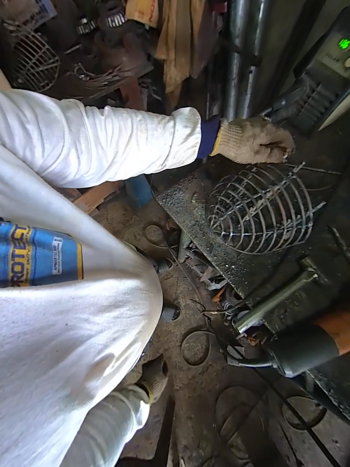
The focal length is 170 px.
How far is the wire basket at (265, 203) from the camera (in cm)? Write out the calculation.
Opposite edges: (206, 203), (325, 203)
Actual size ≈ 27.6 cm
Apparent size = 325 − 206 = 119 px
Distance = focal length × actual size ÷ apparent size = 170 × 27.6 ÷ 119 = 39.4 cm
